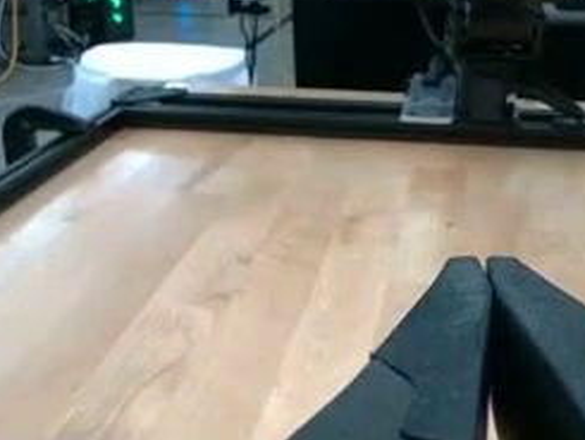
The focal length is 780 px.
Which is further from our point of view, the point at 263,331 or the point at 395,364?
the point at 263,331

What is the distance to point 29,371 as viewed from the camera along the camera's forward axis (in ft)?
1.37

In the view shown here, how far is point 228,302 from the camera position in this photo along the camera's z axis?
0.47m

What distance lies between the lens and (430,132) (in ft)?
2.40

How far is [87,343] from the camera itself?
0.44 metres

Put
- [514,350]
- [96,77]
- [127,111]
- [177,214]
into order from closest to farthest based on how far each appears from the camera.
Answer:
[514,350]
[177,214]
[127,111]
[96,77]

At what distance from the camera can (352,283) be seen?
48.4cm

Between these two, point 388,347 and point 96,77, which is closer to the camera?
point 388,347

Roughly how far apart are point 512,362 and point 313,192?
536 mm

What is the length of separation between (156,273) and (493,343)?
17.00 inches

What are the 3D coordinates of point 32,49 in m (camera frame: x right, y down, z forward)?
(-1.525, -1.025, 4.845)

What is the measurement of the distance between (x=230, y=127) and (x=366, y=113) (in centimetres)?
13.8

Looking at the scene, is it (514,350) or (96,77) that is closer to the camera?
(514,350)

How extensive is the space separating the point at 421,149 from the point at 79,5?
4746 mm

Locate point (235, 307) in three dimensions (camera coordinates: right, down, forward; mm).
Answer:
(-31, 50, 465)

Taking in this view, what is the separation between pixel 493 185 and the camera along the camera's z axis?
2.040 feet

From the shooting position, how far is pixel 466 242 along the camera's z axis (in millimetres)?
530

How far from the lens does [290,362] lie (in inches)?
16.22

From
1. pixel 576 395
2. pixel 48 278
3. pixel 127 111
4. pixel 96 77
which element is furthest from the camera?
pixel 96 77

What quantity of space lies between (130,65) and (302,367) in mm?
1781

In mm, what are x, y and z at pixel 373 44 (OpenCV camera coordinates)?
(135, -290, 1262)

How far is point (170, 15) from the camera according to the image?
5.46 m

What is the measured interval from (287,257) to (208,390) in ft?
0.48
